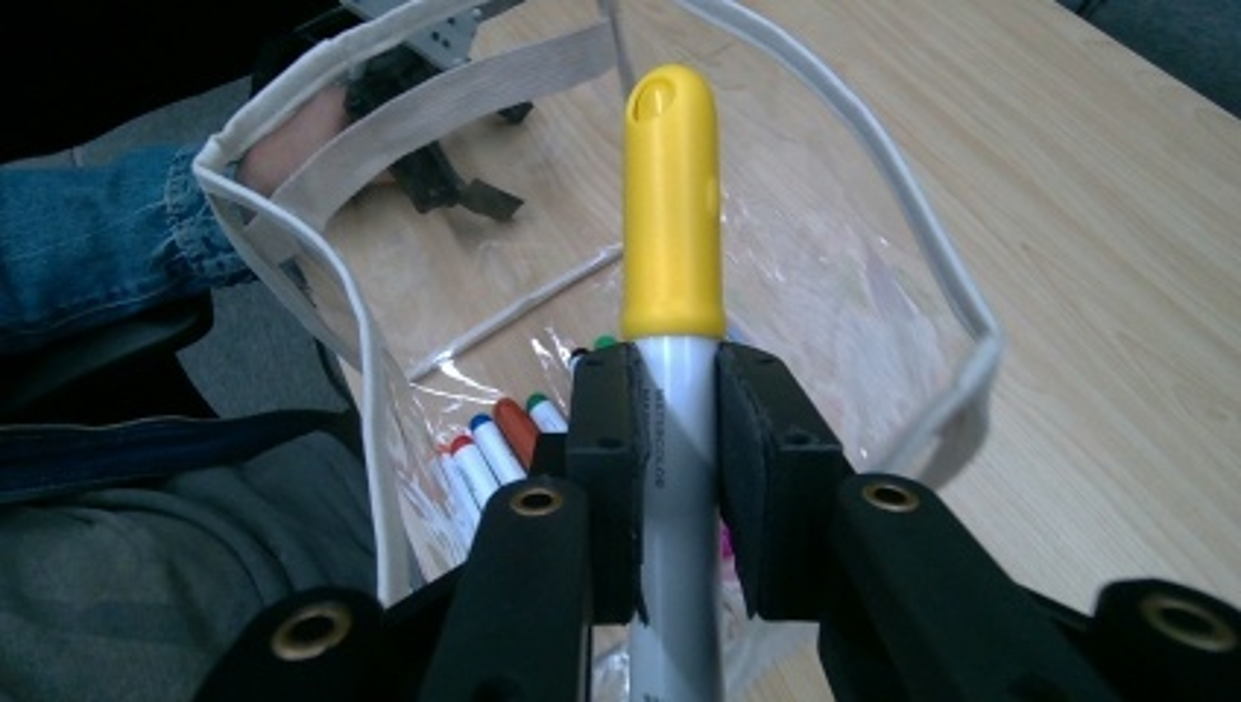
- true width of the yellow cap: 19 mm
